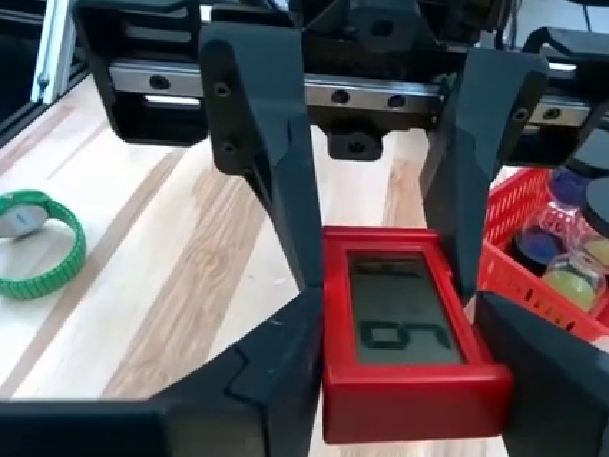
Question: Estimate the distance between the camera and point (x=119, y=343).
1. 11.3in 2. 17.9in
Answer: 1. 11.3in

Question: Next: point (x=512, y=69) or point (x=512, y=378), which is closer to the camera?
1. point (x=512, y=378) 2. point (x=512, y=69)
Answer: 1. point (x=512, y=378)

Question: Between point (x=3, y=308) and point (x=512, y=378), what's the distance?
1. 7.3in 2. 4.3in 3. 20.9in 4. 12.3in
Answer: 4. 12.3in

Question: What is the distance between the camera and point (x=83, y=337)?
1. 31.0in 2. 18.8in 3. 11.4in
Answer: 3. 11.4in

Question: How far does point (x=3, y=308) lie from the point of view of this shot?
1. 11.9in 2. 5.4in 3. 2.5in
Answer: 1. 11.9in

Question: Of point (x=565, y=281) and point (x=238, y=380), which one is farther from the camera?
1. point (x=565, y=281) 2. point (x=238, y=380)
Answer: 1. point (x=565, y=281)

